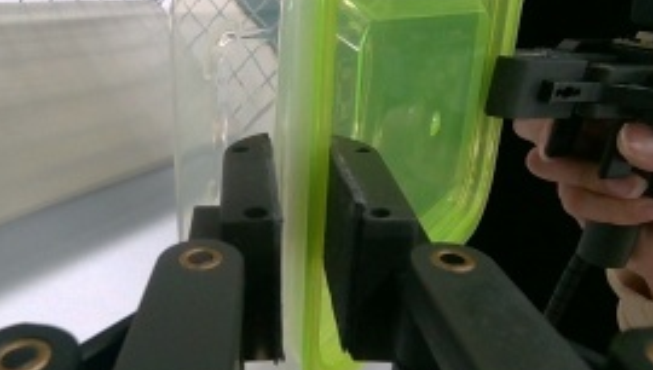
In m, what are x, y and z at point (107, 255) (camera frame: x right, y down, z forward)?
(-0.143, 0.046, 0.327)

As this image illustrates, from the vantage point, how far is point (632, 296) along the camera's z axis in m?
0.311

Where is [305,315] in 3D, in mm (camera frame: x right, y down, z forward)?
(-5, 30, 122)

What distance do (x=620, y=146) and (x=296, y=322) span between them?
178mm

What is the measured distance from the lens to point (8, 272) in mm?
277

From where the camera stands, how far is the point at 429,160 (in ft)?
0.713

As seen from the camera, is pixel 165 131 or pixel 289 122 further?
pixel 165 131

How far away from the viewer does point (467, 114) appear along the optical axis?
0.215m

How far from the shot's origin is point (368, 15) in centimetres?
18.3

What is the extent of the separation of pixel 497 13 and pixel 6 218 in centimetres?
27.4

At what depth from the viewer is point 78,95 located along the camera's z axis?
0.361 m

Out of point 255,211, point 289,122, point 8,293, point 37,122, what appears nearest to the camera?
point 255,211

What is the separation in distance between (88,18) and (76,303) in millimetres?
236

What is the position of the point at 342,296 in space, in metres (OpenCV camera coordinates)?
(0.003, 0.020, 0.094)

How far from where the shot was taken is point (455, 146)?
0.218 metres

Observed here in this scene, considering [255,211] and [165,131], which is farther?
[165,131]

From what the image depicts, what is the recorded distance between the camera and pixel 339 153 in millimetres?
110

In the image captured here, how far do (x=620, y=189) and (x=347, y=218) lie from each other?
0.212 meters

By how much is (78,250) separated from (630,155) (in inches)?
11.70

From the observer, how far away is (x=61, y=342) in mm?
57

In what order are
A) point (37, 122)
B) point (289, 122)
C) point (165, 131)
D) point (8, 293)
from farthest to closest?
point (165, 131) > point (37, 122) > point (8, 293) > point (289, 122)

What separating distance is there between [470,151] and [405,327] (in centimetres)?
15.0

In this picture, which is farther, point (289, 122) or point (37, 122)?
point (37, 122)
